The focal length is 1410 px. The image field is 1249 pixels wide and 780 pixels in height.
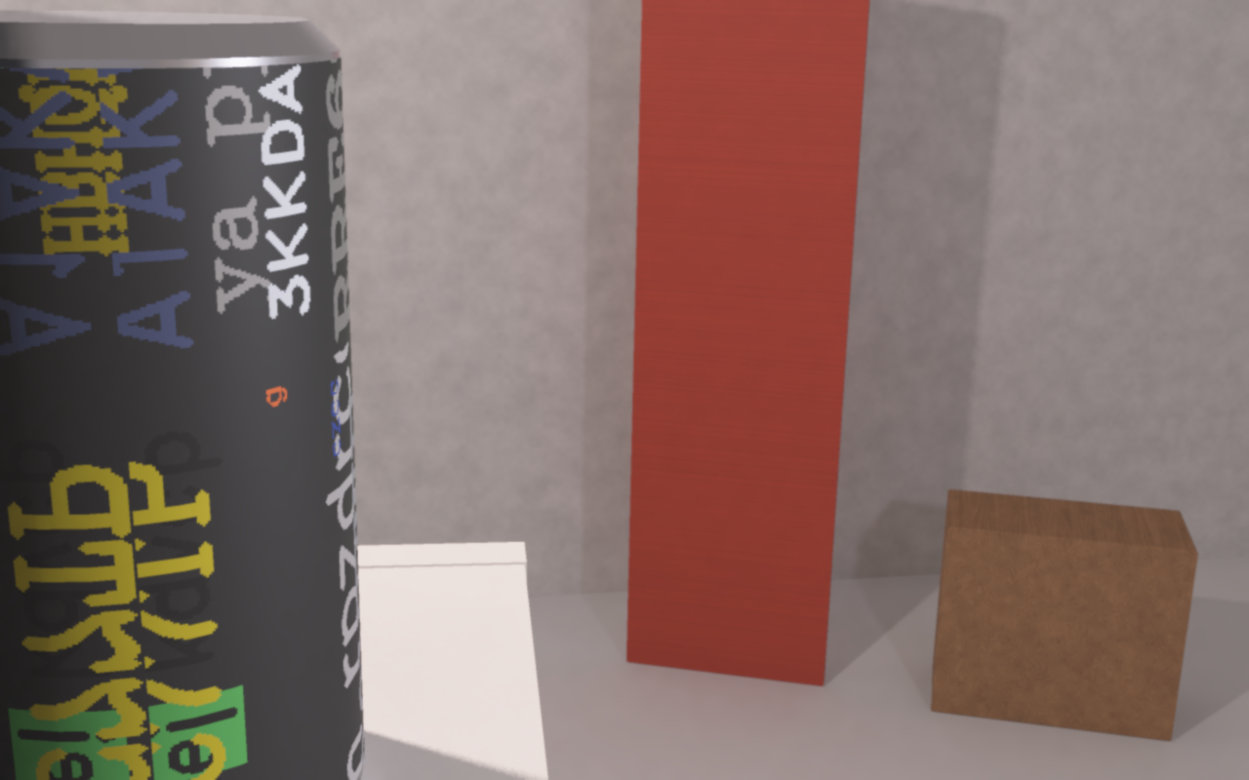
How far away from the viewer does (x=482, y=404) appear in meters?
3.253

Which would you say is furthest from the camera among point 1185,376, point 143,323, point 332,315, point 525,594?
point 1185,376

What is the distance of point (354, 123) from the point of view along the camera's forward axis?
3.028 m

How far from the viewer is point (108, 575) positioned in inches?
7.17

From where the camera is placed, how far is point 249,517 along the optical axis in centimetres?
19.0

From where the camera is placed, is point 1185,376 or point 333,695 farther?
point 1185,376

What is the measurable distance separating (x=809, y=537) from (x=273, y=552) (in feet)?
9.087

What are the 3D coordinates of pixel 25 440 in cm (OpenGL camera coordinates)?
(-7.5, -0.6, -17.6)

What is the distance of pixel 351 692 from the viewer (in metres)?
0.218

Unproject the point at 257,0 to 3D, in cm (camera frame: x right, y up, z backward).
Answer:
(-76.2, 80.8, -292.4)

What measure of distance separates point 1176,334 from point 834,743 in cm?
147.9

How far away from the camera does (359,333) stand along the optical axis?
3156 millimetres

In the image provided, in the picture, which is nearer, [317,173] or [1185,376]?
[317,173]

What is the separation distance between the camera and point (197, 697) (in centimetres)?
19.1

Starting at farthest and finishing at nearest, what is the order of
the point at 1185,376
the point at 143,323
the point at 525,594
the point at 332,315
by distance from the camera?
the point at 1185,376 → the point at 525,594 → the point at 332,315 → the point at 143,323

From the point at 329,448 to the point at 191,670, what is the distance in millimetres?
36

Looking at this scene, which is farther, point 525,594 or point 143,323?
point 525,594

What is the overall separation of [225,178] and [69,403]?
0.034m

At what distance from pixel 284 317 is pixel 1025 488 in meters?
3.554

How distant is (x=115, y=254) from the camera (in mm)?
172

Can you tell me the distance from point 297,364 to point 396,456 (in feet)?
10.173

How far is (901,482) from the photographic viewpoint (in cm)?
350.2

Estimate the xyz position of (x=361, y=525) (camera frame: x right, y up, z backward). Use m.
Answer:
(-0.612, -0.314, -3.282)
